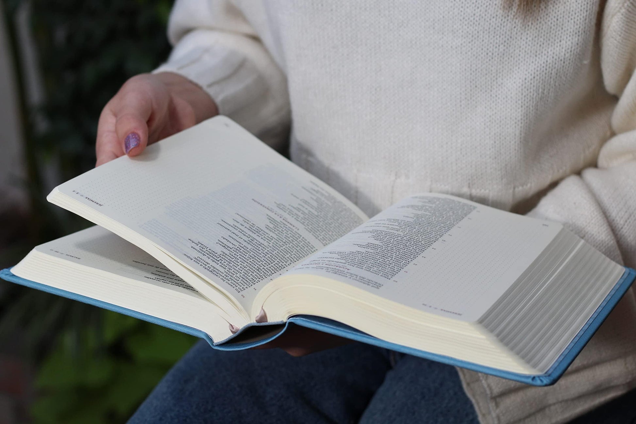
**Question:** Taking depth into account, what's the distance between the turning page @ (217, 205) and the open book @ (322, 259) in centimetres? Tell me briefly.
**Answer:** Best guess: 8.2 cm.

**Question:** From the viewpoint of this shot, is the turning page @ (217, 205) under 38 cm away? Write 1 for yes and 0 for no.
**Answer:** 0

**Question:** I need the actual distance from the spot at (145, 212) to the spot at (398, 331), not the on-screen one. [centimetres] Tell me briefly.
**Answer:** Best guess: 15.3 cm.

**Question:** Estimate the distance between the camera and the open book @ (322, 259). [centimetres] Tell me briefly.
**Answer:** About 45.5 cm.

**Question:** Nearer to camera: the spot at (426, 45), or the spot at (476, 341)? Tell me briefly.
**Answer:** Should be the spot at (476, 341).

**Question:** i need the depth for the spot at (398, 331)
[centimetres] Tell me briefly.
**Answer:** Approximately 42.6 cm.

